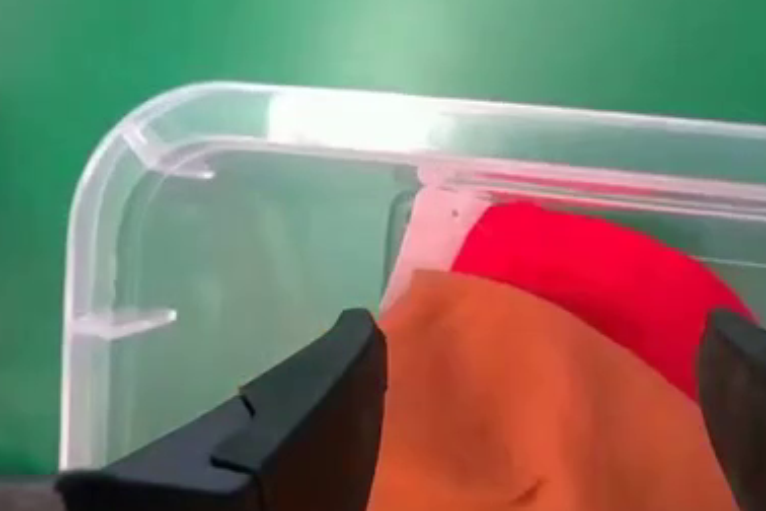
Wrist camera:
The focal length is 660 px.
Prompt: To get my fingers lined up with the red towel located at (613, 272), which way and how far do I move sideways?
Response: Lining my fingers up with the red towel located at (613, 272) takes a sideways move of 0.036 metres to the right.

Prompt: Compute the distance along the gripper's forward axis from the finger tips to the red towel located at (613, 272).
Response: Along the tool axis, the red towel located at (613, 272) sits beyond the tool tip by 0.115 metres.

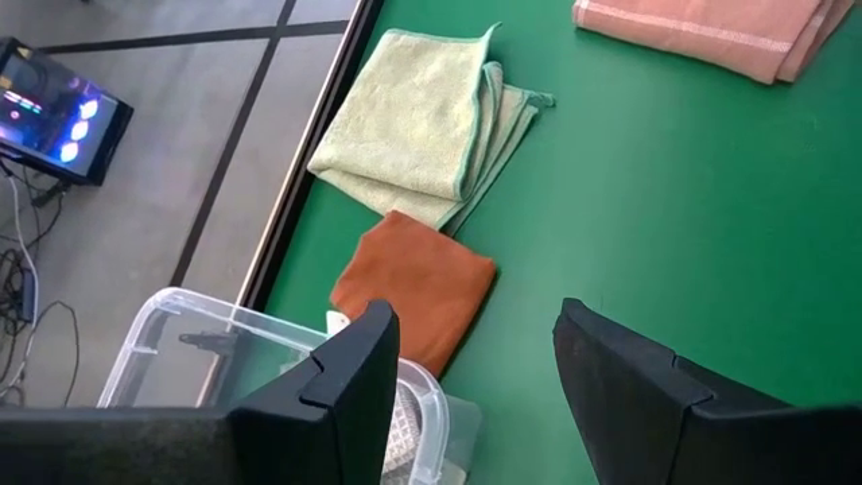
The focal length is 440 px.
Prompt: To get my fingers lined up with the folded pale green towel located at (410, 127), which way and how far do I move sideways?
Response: Lining my fingers up with the folded pale green towel located at (410, 127) takes a sideways move of 0.039 metres to the left.

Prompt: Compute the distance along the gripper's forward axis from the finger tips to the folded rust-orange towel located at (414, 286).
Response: Along the tool axis, the folded rust-orange towel located at (414, 286) sits beyond the tool tip by 0.253 metres.

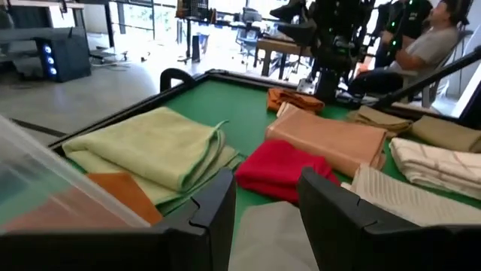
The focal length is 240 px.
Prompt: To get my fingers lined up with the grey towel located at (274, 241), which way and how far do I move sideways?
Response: Lining my fingers up with the grey towel located at (274, 241) takes a sideways move of 0.018 metres to the right.

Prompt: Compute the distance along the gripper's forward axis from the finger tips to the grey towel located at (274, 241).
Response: Along the tool axis, the grey towel located at (274, 241) sits beyond the tool tip by 0.074 metres.

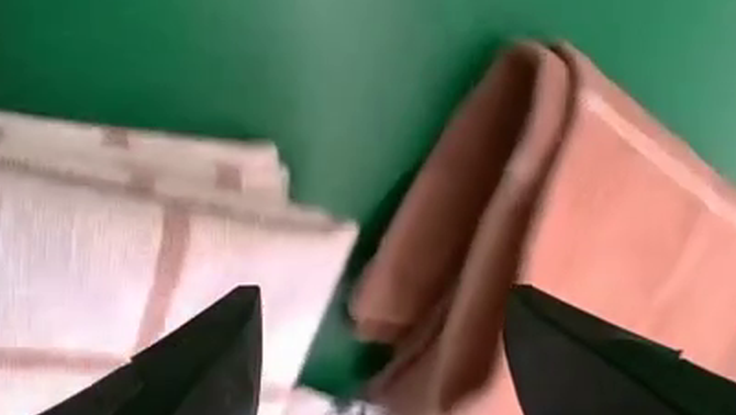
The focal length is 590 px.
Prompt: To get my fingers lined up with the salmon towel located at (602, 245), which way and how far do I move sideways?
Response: Lining my fingers up with the salmon towel located at (602, 245) takes a sideways move of 0.075 metres to the right.

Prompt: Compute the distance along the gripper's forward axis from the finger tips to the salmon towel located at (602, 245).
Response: Along the tool axis, the salmon towel located at (602, 245) sits beyond the tool tip by 0.078 metres.

